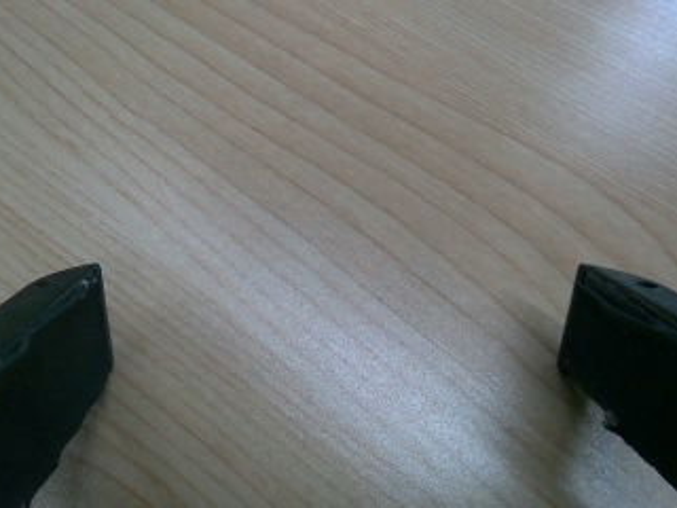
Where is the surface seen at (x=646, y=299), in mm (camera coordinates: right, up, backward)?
(44, -7, -71)

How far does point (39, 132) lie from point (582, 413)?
14.8cm

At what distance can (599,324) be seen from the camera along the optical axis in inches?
3.07

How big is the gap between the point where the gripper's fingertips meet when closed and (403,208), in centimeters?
2.6

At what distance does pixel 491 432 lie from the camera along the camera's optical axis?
0.10 m

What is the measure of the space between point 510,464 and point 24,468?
3.30 inches

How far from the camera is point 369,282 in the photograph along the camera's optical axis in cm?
10.7

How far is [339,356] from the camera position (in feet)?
0.32

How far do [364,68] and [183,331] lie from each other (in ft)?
0.30

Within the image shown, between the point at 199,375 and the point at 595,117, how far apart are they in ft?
0.41

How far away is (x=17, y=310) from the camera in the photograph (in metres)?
0.06

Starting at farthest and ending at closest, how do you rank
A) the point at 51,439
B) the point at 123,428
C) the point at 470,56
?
the point at 470,56, the point at 123,428, the point at 51,439

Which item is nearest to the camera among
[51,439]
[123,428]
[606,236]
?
[51,439]

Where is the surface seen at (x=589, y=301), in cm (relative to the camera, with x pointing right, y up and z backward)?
(4.1, -0.8, -8.0)

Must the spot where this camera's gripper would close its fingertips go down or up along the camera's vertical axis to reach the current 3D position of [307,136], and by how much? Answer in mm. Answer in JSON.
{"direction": "up", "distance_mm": 38}

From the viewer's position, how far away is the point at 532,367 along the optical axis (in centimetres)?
10.1

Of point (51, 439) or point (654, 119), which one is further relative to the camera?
point (654, 119)

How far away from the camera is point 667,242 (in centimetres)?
11.8

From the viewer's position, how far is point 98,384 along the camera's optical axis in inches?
3.23

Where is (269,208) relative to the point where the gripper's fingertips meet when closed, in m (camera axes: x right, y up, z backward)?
(-0.015, 0.018, 0.000)

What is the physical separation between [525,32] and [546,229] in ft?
0.23

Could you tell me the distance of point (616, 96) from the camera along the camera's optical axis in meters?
0.14

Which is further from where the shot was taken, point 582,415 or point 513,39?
point 513,39

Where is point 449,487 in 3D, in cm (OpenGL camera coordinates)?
(2.1, -4.4, -9.0)

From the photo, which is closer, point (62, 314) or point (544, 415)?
point (62, 314)

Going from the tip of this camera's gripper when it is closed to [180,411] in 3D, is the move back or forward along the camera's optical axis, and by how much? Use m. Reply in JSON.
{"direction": "back", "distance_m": 0.022}
